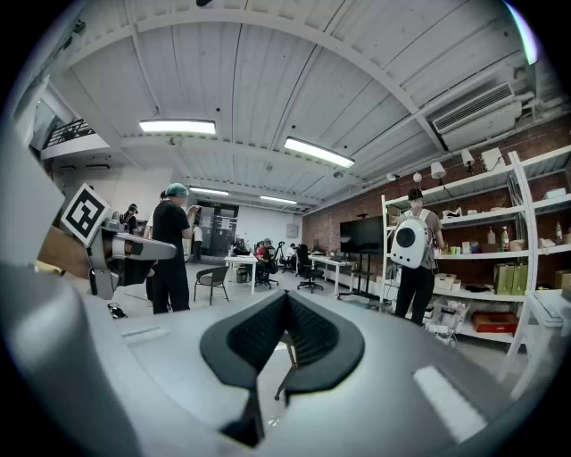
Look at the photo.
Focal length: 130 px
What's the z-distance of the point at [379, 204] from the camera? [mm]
The depth is 2652 millimetres.
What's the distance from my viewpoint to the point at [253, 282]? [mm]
Its depth is about 2343 millimetres.
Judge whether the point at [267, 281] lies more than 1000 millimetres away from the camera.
Yes
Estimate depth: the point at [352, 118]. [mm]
Depth: 1490 millimetres.
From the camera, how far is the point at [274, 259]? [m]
About 3.219 metres from the camera.
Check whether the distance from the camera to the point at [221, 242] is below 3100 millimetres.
No
